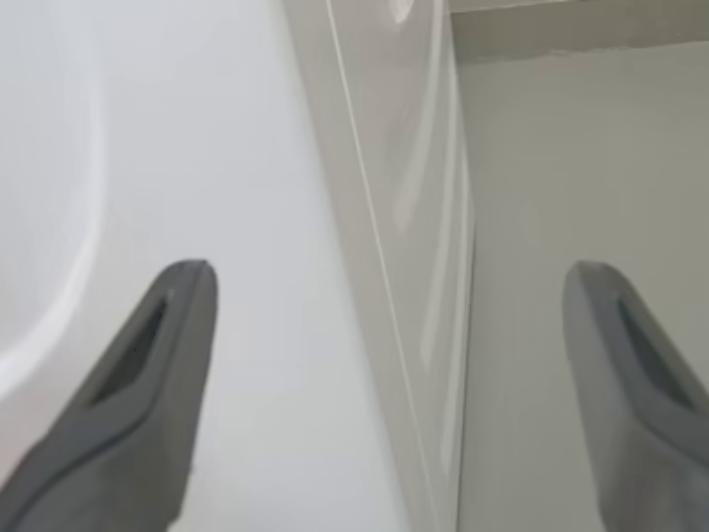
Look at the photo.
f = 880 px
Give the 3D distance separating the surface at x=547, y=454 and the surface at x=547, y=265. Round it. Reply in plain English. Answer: About 21 centimeters apart.
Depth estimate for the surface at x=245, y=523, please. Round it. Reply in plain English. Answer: It's roughly 43 centimeters from the lens.
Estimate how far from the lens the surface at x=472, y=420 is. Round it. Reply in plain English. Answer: Looks like 67 centimeters.
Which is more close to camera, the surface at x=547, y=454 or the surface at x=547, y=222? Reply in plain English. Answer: I'd say the surface at x=547, y=454.
